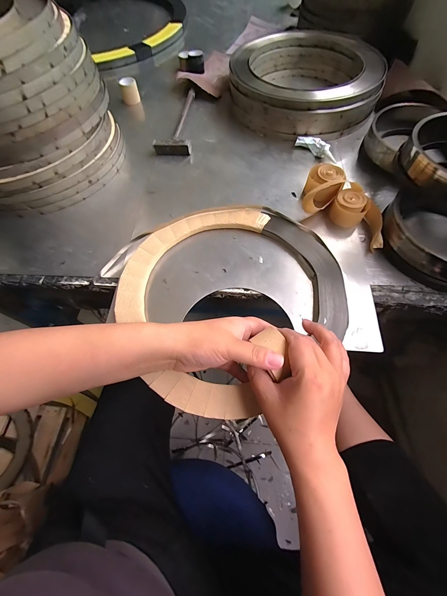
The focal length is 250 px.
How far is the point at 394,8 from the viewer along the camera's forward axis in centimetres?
59.4

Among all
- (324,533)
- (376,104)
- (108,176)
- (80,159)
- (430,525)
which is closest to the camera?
(324,533)

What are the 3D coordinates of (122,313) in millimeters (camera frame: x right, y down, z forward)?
(-136, 21, 337)

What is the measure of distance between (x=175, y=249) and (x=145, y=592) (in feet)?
1.299

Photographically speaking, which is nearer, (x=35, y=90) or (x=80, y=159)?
(x=35, y=90)

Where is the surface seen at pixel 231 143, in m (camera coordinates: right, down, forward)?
(0.017, -0.321, 0.520)

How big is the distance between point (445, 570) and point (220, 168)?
24.50 inches

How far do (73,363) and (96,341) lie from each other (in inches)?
1.05

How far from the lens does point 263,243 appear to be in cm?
39.0

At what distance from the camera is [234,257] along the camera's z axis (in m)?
0.381

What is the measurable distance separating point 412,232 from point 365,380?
2.461ft

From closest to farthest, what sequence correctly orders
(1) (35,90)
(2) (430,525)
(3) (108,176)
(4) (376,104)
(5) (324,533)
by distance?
1. (5) (324,533)
2. (2) (430,525)
3. (1) (35,90)
4. (3) (108,176)
5. (4) (376,104)

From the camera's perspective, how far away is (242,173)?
465mm

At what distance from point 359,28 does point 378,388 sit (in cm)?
109.8

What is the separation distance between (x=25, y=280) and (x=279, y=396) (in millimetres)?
400

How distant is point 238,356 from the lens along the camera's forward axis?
0.787 feet

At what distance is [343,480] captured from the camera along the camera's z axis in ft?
0.750

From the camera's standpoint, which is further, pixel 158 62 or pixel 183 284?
pixel 158 62

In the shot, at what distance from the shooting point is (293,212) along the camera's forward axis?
16.66 inches

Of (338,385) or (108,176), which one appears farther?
(108,176)

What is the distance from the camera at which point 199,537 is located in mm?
385

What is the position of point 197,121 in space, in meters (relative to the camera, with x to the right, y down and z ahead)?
(-0.059, -0.402, 0.567)

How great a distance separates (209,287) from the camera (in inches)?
14.19
